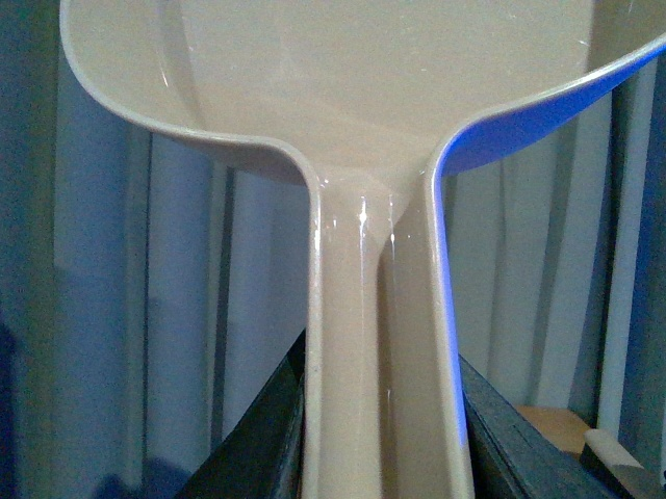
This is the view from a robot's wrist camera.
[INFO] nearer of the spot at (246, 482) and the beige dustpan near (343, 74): the spot at (246, 482)
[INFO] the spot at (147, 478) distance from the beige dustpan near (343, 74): 786 mm
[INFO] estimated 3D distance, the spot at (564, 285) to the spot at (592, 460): 285 mm
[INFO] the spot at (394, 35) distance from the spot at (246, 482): 175 mm
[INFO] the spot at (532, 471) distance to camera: 62 mm
